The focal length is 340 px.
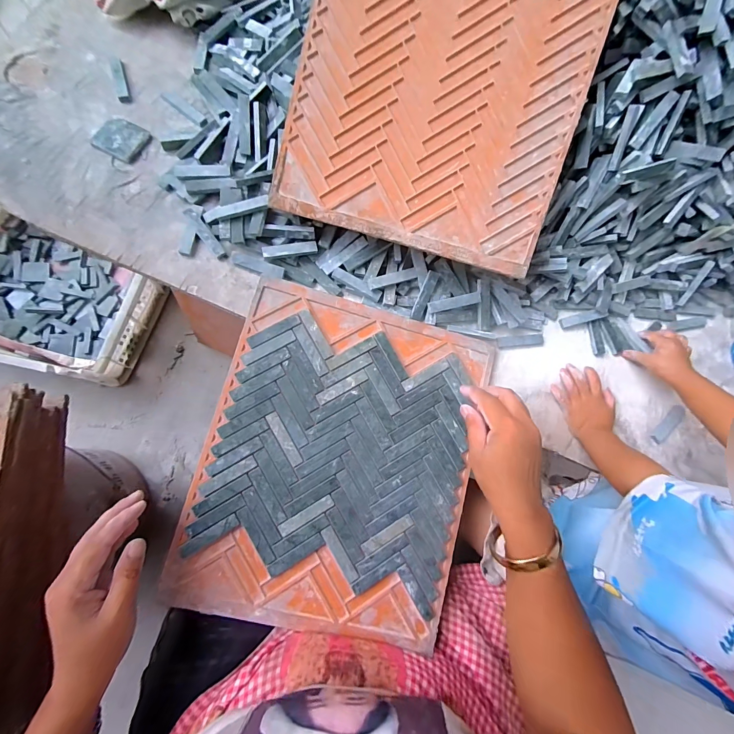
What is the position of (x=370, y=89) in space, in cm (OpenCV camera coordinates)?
(0.3, -29.2, 36.1)

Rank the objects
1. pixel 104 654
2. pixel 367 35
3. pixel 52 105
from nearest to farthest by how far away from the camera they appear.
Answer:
pixel 104 654 → pixel 367 35 → pixel 52 105

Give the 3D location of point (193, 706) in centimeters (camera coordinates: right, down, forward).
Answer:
(-16.2, 31.6, 31.9)

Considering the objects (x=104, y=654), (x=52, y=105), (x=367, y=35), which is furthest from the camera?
(x=52, y=105)

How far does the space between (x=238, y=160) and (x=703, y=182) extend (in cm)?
57.1

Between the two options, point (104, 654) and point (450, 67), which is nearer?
point (104, 654)

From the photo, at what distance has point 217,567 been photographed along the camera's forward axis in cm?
35.9

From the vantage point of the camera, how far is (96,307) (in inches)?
28.60

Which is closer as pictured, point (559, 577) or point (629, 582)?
point (629, 582)

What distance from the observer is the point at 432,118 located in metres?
0.36

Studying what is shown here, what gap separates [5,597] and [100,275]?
0.63 m

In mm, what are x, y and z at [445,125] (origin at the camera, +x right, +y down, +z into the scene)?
(83, -257, 365)

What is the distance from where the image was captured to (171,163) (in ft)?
1.35

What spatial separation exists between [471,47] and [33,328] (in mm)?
860

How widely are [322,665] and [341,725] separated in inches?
3.95

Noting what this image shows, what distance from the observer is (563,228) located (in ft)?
1.43

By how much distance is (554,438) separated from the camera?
431 millimetres

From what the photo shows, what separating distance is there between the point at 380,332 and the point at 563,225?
272 millimetres

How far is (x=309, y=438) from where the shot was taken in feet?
1.27

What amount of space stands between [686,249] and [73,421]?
3.627 ft

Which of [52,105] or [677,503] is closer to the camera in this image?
[677,503]

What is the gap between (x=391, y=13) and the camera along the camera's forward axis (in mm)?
347

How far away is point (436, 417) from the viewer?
1.339 ft
